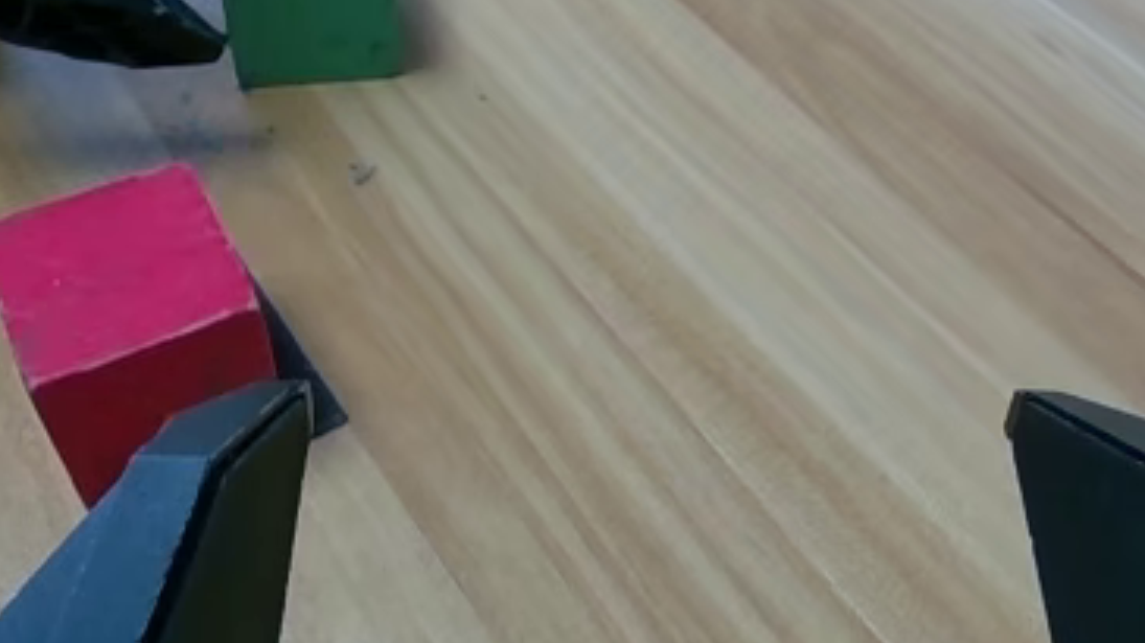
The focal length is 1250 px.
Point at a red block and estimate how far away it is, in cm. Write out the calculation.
Position in the image: (123, 290)
Edge pixels: (23, 373), (242, 264)
Span in the image = sqrt((242 - 23)**2 + (373 - 264)**2) = 245 px
Real span ~ 4.0 cm
Depth = focal length * real span / span in the image = 1250 * 4.0 / 245 = 20.4 cm
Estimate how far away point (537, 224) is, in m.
0.275
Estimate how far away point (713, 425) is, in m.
0.242
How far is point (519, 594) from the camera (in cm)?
22.0
